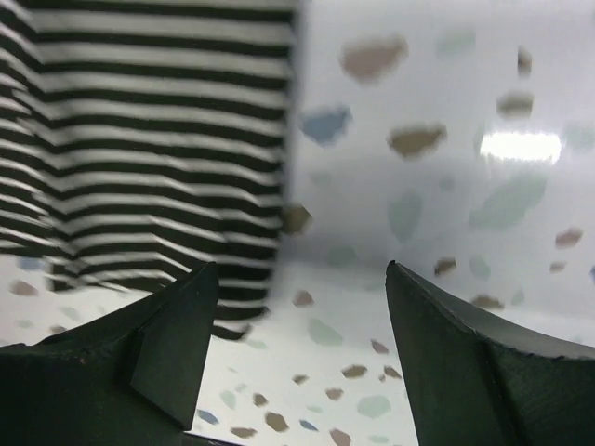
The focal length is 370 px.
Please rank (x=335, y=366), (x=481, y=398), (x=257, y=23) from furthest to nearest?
(x=335, y=366) → (x=257, y=23) → (x=481, y=398)

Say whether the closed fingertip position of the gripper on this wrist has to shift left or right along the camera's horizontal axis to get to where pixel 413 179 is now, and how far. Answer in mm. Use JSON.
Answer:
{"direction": "right", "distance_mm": 41}

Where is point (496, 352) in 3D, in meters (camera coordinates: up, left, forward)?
(-0.022, -0.034, 0.065)

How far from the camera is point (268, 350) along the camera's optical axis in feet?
0.645

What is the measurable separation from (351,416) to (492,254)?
127 millimetres

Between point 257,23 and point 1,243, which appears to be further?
point 1,243

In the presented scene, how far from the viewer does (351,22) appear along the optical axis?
4.49 inches

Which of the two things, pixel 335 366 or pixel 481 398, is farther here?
pixel 335 366

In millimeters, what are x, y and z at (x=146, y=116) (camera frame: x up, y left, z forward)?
(45, 63, 145)

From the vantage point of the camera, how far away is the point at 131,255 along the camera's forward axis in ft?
0.599

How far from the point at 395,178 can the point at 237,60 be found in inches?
2.77

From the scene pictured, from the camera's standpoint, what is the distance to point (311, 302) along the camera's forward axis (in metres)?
0.173

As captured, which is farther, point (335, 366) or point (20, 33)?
point (335, 366)

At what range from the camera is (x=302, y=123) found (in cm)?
13.3

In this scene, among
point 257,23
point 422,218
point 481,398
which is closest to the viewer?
point 481,398

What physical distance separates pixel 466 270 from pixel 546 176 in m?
0.046

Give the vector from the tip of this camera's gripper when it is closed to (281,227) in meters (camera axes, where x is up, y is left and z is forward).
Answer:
(0.019, 0.009, 0.007)

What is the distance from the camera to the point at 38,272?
210mm

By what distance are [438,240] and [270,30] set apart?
0.320 feet

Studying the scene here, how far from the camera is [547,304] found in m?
0.146

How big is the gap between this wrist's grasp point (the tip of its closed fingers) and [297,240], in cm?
1.6

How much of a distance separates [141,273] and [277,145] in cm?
10.3

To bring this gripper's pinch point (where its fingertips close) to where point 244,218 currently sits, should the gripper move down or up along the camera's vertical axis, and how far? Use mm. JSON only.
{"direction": "up", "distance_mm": 22}

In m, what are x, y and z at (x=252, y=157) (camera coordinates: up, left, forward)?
(0.028, 0.021, 0.143)

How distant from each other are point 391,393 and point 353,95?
0.151m

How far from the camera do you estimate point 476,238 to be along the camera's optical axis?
5.47 inches

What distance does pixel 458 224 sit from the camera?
13.8 cm
